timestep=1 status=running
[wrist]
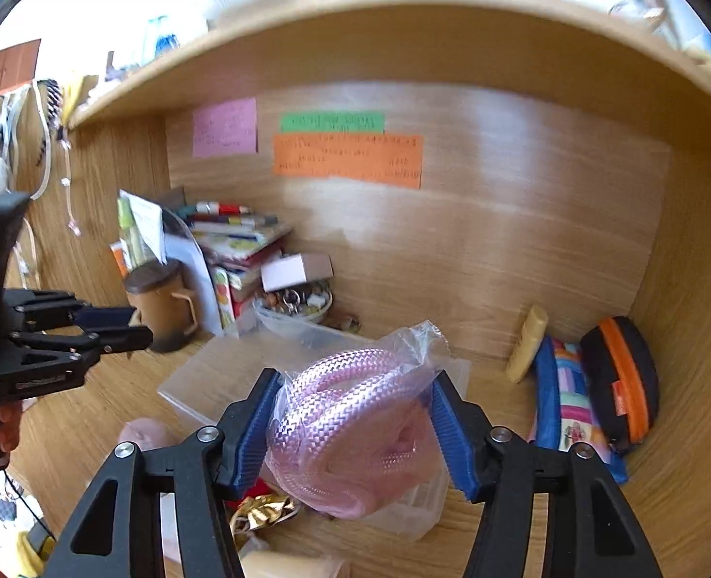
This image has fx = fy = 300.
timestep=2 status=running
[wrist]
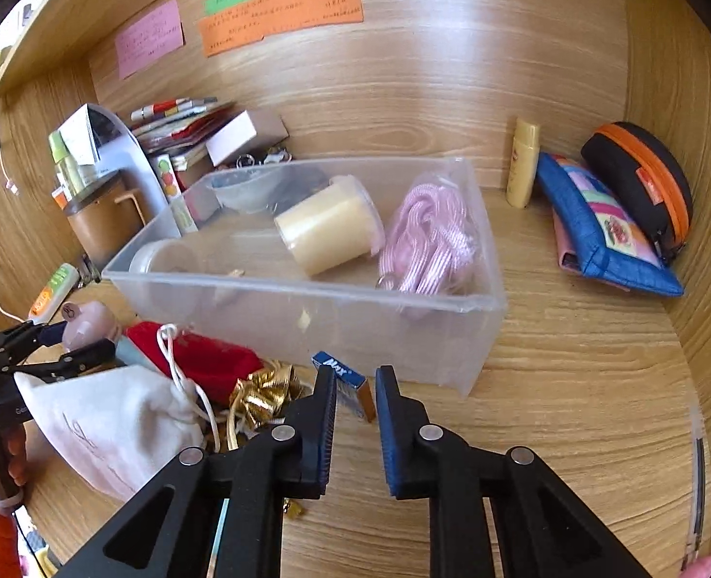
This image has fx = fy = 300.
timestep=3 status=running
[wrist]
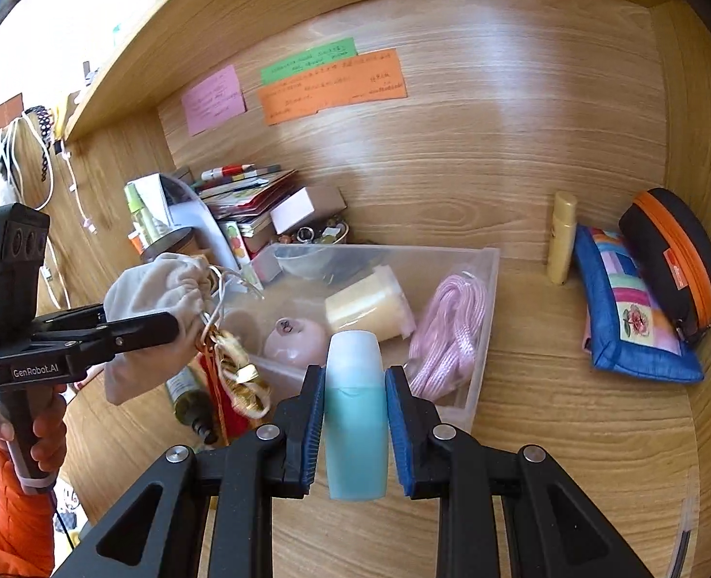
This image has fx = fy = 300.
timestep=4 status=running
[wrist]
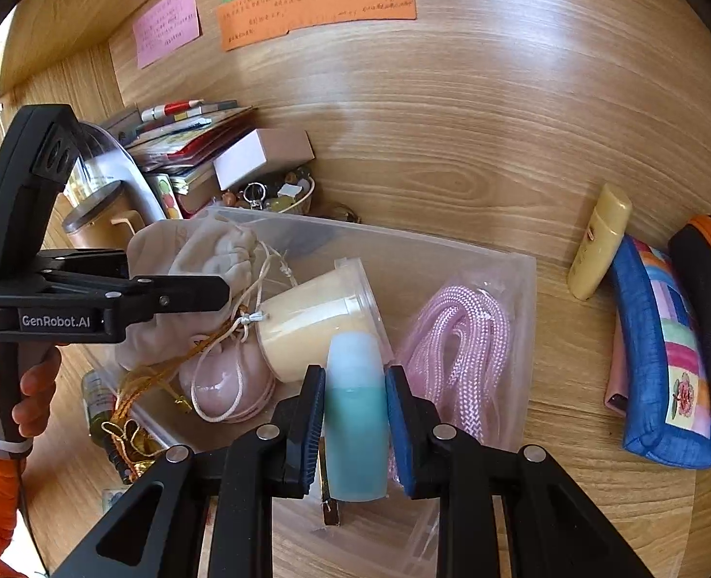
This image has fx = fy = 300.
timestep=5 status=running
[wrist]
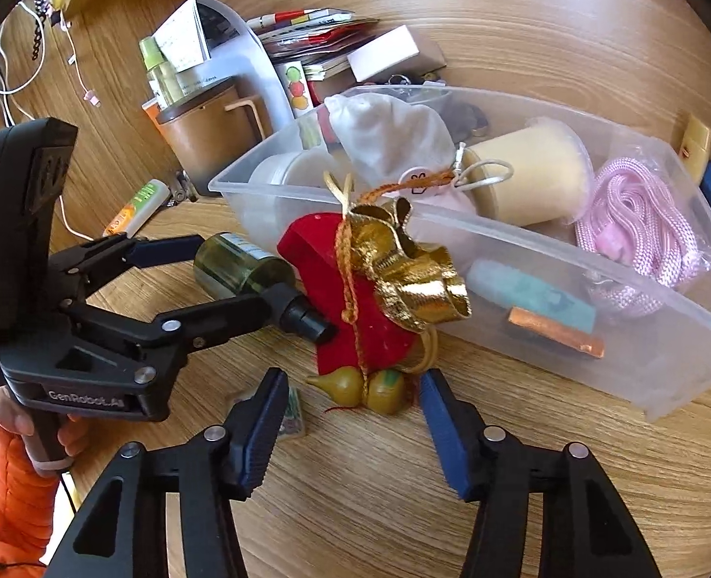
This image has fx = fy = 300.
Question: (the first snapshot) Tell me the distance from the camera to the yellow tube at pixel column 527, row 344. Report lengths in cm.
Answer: Approximately 31.1 cm

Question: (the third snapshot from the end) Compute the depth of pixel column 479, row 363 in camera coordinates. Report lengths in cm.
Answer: Approximately 14.7 cm

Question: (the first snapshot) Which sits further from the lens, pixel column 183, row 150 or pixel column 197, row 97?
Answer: Pixel column 183, row 150

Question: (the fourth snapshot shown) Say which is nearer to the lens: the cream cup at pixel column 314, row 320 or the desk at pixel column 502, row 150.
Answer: The cream cup

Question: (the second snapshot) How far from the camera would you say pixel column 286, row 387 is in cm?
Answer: Approximately 15.4 cm

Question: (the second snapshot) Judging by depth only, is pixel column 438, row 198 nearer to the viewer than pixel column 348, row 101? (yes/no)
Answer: Yes

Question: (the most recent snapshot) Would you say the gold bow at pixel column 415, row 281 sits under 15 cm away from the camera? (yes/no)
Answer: Yes

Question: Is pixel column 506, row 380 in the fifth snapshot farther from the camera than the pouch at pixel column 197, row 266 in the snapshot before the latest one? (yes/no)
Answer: No

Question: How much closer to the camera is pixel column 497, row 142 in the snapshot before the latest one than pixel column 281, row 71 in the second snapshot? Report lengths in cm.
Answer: 7.3 cm

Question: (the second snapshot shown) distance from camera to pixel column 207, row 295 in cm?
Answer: Approximately 14.4 cm

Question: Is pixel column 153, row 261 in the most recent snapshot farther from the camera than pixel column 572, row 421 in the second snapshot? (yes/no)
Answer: Yes

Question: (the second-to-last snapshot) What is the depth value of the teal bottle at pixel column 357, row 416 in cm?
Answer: Approximately 10.0 cm

